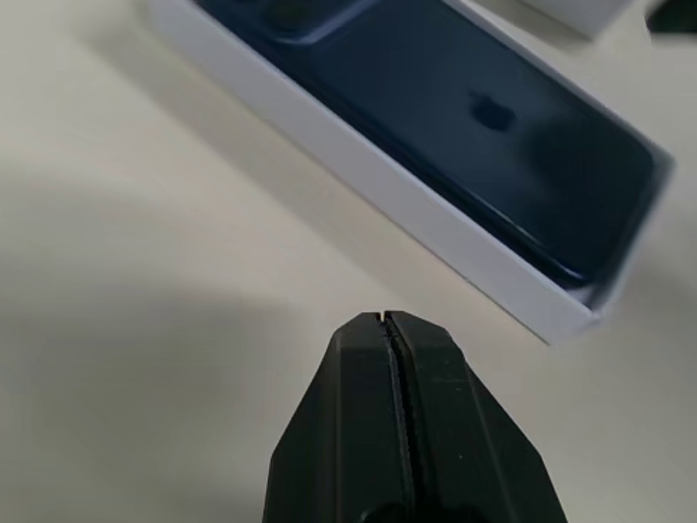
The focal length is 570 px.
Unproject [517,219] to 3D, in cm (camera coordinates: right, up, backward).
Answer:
(4.8, 1.2, -16.3)

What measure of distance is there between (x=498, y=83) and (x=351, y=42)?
0.052m

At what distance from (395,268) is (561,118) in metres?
0.082

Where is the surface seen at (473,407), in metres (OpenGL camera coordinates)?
(0.015, -0.017, -0.067)

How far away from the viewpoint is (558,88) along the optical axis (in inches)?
7.97

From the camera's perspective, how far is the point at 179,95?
16.9 centimetres

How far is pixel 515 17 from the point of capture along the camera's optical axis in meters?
0.257

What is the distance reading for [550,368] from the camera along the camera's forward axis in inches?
6.64

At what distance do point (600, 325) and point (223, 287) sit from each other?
120 mm

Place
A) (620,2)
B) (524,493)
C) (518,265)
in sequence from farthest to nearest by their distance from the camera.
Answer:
(620,2)
(518,265)
(524,493)

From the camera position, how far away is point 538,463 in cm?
6.4

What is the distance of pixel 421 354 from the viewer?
0.075 meters

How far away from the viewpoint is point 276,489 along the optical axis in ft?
0.201

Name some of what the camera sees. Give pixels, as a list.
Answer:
- phone (445,123)

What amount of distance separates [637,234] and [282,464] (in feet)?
0.511

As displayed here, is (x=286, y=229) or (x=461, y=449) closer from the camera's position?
(x=461, y=449)

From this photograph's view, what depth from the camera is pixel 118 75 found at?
165 mm

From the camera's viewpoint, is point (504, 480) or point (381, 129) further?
point (381, 129)
